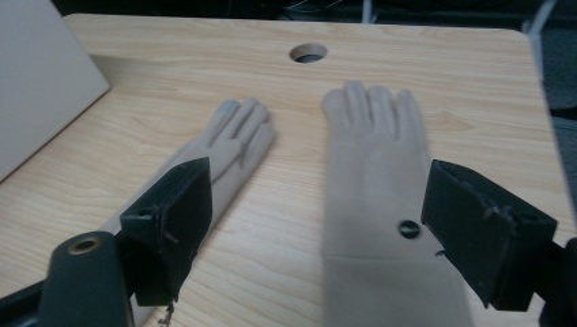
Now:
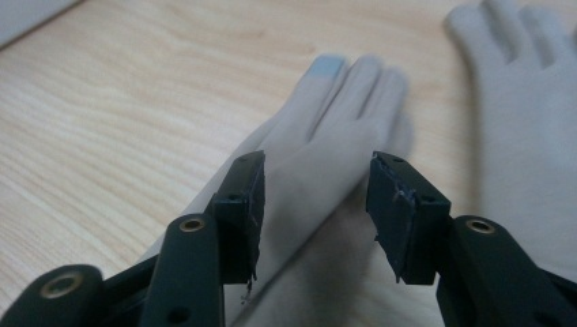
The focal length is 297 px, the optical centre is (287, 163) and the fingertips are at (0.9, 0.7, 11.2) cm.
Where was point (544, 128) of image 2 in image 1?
[364, 175]
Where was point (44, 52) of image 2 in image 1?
[45, 169]
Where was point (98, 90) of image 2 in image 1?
[87, 191]
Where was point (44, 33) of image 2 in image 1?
[43, 154]
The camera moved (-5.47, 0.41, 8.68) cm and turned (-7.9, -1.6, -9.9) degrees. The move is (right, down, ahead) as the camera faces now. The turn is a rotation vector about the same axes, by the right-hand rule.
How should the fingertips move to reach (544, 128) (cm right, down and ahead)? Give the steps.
Match in image 1: (364, 175)
Lens distortion: small
Without the rotation = (364, 175) rotated by (7.9, 1.6, 9.9) degrees = (373, 148)
Disparity in x = 373 - 544 = -171 px
Pixels from centre = 373 - 287 = 86 px
Depth = (focal length * move right - pixels from centre * move ahead) / disparity = (297 * (-5.47) - 86 * 8.68) / (-171) = (-1624.59 - 746.48) / (-171) = -2371.07 / (-171) = 13.9 cm
Right of the camera: about 12.2 cm
Down from the camera: about -1.6 cm
Offset = (right, down, depth) - fingertips = (12.2, -1.6, 13.9) - (0.9, 0.7, 11.2) = (11.3, -2.3, 2.7) cm
Between the fingers? no
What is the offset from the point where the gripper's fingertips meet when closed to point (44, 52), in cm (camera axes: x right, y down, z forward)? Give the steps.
Match in image 1: (45, 169)
Lens distortion: small
Without the rotation = (45, 169) rotated by (7.9, 1.6, 9.9) degrees = (61, 87)
Disparity in y = 87 - 52 = 35 px
Pixels from centre = 87 - 163 = -76 px
Depth = (focal length * move down - pixels from centre * move ahead) / disparity = (297 * 0.41 - (-76) * 8.68) / 35 = (121.77 - (-659.68)) / 35 = 781.45 / 35 = 22.3 cm
Right of the camera: about -18.5 cm
Down from the camera: about -8.4 cm
Offset = (right, down, depth) - fingertips = (-18.5, -8.4, 22.3) - (0.9, 0.7, 11.2) = (-19.4, -9.1, 11.1) cm
Between the fingers? no
